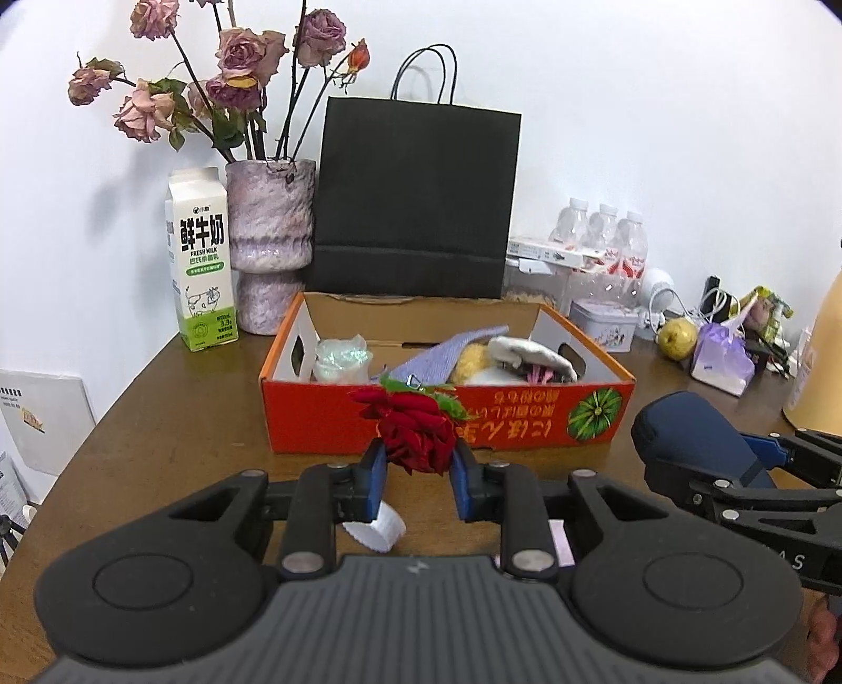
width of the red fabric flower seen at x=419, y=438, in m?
0.024
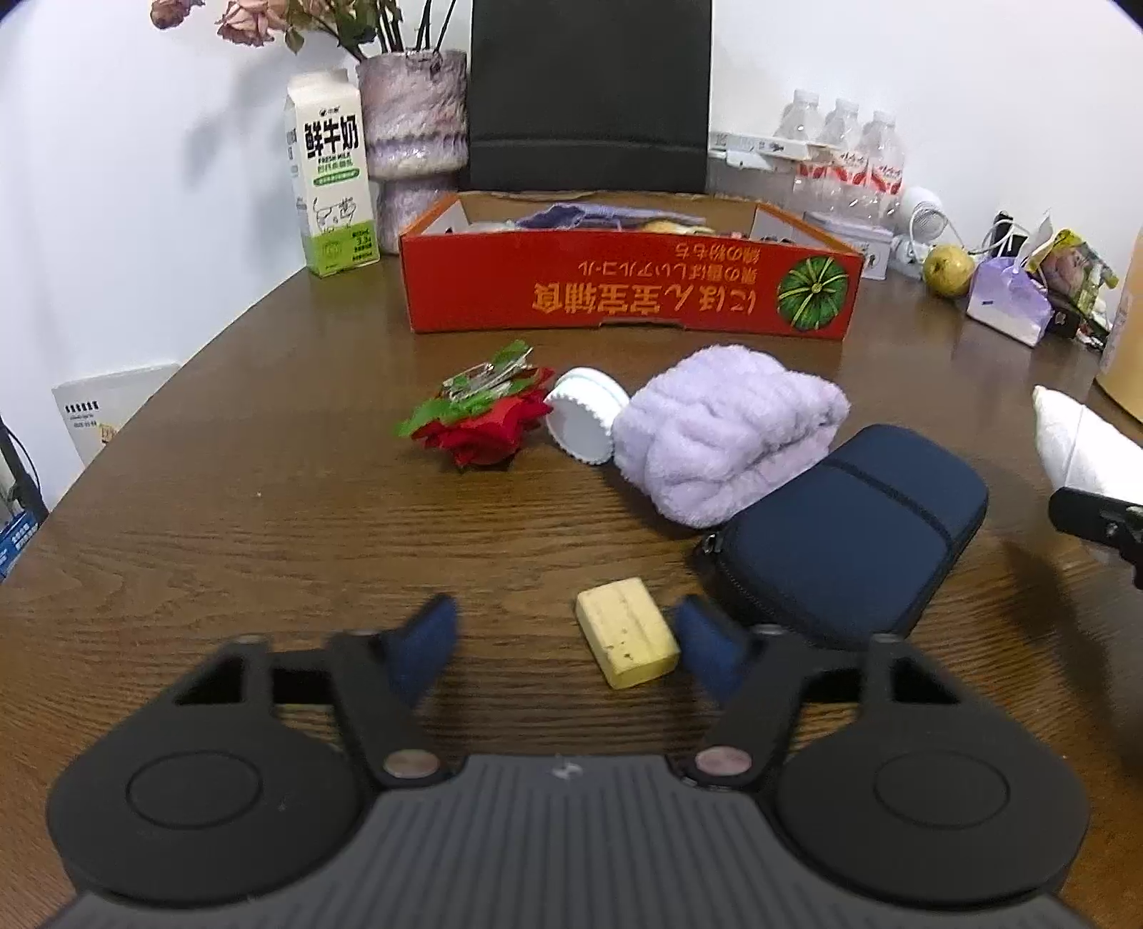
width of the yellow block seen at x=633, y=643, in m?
0.023
